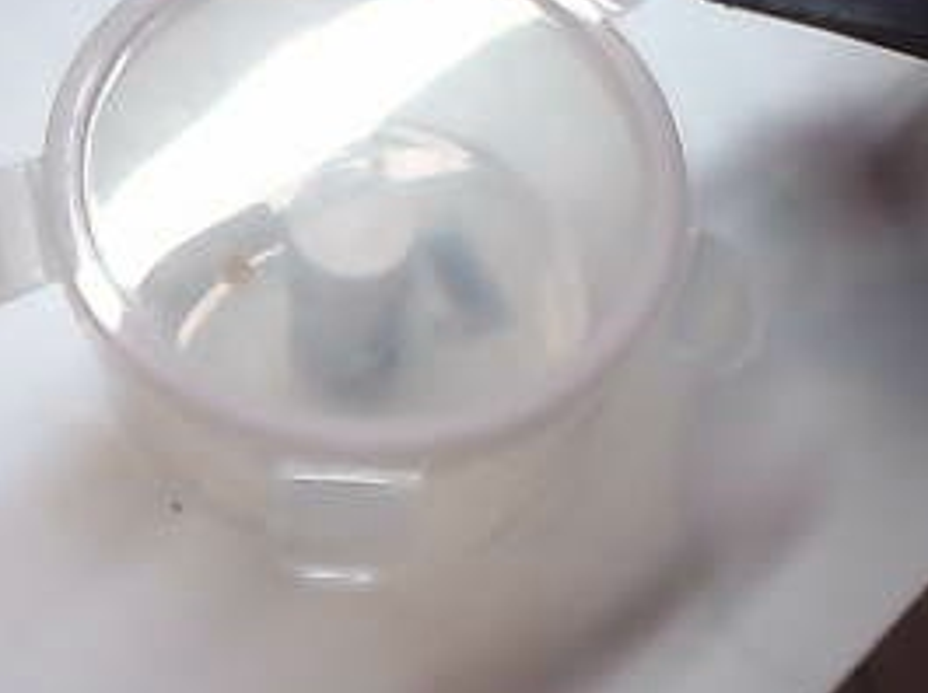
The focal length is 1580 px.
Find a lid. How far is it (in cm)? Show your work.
Location: (372, 176)
Edges: (51, 197), (681, 177)
Apparent span = √((681 − 51)² + (197 − 177)²) = 630 px
Actual span ≈ 14.9 cm
Depth = focal length × actual span / apparent span = 1580 × 14.9 / 630 = 37.4 cm
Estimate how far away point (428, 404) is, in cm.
37.6
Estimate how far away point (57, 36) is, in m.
0.486
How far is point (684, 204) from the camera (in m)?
0.393
